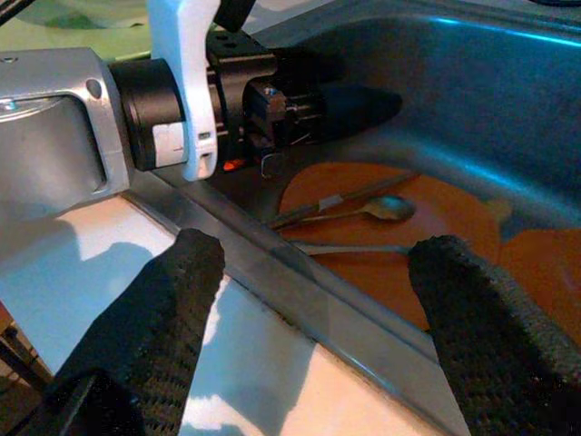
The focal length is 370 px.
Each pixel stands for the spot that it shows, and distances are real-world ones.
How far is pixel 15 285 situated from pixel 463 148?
1.436 feet

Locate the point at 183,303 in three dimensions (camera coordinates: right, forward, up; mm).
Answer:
(-21, 75, -18)

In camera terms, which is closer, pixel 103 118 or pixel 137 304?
pixel 137 304

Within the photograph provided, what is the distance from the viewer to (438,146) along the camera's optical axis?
0.439 meters

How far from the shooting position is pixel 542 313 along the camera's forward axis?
66 millimetres

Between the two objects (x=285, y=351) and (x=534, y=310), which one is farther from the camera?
(x=285, y=351)

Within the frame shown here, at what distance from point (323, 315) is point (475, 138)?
1.193ft

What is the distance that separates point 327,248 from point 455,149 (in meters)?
0.208

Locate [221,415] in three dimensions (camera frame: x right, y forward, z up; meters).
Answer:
(-0.022, 0.121, -0.068)

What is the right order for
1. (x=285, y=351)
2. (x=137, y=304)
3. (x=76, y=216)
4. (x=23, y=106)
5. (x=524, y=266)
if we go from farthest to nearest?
(x=524, y=266), (x=76, y=216), (x=285, y=351), (x=23, y=106), (x=137, y=304)

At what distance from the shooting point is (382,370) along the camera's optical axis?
0.415 ft

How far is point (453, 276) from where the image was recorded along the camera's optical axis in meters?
0.081

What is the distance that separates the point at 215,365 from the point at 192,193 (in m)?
0.092

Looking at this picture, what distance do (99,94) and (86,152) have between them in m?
0.021

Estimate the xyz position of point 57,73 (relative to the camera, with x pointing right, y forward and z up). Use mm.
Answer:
(-77, 121, 47)

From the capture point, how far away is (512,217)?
0.387m

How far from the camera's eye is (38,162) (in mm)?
119

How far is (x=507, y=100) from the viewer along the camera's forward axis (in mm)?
375

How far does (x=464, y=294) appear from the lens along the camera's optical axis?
77 millimetres

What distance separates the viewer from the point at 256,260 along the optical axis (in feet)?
0.528

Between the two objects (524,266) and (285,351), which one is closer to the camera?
(285,351)

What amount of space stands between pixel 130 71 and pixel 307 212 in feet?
0.874

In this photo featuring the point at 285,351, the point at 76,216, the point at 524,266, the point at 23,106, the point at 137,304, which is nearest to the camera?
the point at 137,304
